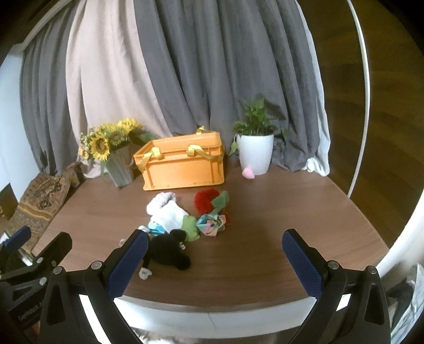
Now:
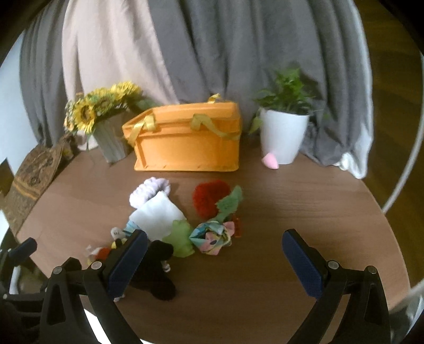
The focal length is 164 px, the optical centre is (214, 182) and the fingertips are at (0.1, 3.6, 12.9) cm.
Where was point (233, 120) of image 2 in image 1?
[217, 146]
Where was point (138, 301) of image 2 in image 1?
[163, 275]
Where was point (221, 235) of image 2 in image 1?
[217, 221]
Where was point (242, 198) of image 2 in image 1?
[228, 198]
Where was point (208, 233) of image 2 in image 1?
[208, 220]
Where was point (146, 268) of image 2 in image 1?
[168, 248]
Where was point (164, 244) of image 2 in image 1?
[180, 230]
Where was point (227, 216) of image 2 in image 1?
[219, 211]
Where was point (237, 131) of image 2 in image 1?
[220, 154]
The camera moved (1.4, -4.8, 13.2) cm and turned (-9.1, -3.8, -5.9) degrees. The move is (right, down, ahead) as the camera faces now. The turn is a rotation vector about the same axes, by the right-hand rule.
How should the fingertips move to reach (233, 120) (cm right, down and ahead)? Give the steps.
In image 1: (217, 146)
Lens distortion: small
With the camera's turn undone = (217, 146) rotated by (9.1, 3.8, 5.9) degrees = (234, 118)
Disparity in y = 118 - 120 = -2 px, too small to triangulate
Estimated depth ≈ 32.0 cm
Right of the camera ≈ 3.9 cm
Down from the camera ≈ -12.9 cm
From the fingertips = (right, down, depth) - fingertips = (3.9, -12.9, 32.0) - (0.1, 3.6, 12.9) = (3.8, -16.5, 19.1) cm
If I closed now, would that point be between the fingertips? no
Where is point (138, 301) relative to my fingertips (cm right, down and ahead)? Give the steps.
In image 1: (163, 275)
Lens distortion: too large to triangulate
Estimated depth ≈ 17.4 cm
Right of the camera ≈ -11.3 cm
Down from the camera ≈ 17.8 cm
From the fingertips = (right, down, depth) - fingertips = (-11.3, 17.8, 17.4) - (0.1, 3.6, 12.9) = (-11.4, 14.2, 4.5) cm
If I closed now, would that point be between the fingertips? no
